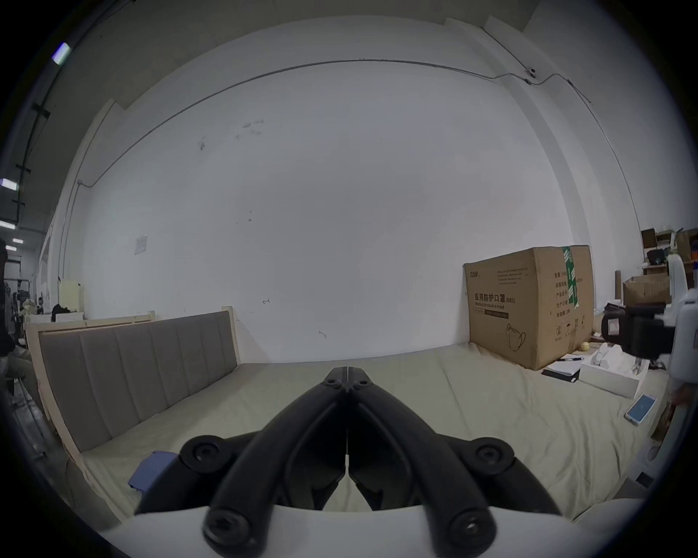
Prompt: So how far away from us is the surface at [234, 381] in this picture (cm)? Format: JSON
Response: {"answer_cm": 89.4}

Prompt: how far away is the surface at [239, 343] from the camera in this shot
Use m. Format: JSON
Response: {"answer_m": 1.181}

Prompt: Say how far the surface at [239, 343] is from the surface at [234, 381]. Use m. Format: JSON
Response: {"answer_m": 0.333}

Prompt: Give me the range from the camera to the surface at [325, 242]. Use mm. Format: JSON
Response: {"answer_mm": 1204}

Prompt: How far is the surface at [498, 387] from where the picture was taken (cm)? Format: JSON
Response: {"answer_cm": 56.8}

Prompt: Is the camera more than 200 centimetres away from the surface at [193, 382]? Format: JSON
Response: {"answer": false}

